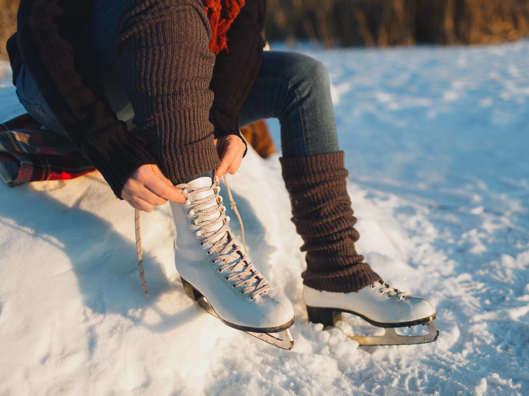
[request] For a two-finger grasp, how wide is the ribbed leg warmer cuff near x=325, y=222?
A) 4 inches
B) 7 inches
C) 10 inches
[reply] A
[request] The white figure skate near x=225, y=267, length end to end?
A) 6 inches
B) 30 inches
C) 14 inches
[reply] C
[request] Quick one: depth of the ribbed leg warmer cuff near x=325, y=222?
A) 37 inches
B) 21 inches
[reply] A
